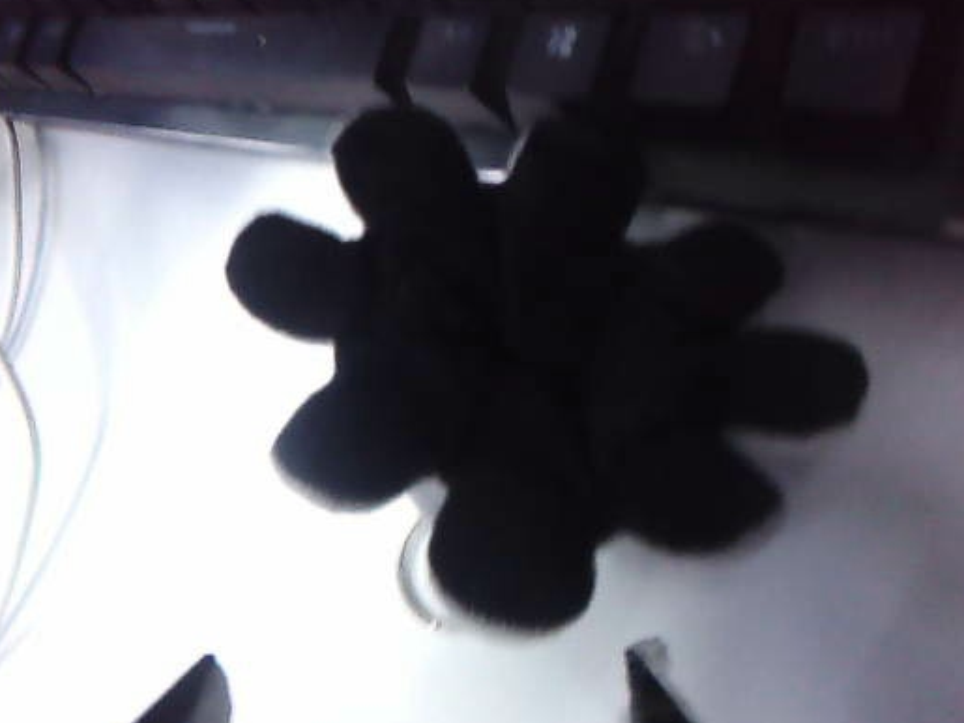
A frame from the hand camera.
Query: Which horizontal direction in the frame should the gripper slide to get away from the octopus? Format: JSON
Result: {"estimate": "left"}
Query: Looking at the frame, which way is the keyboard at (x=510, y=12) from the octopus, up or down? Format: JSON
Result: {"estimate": "up"}
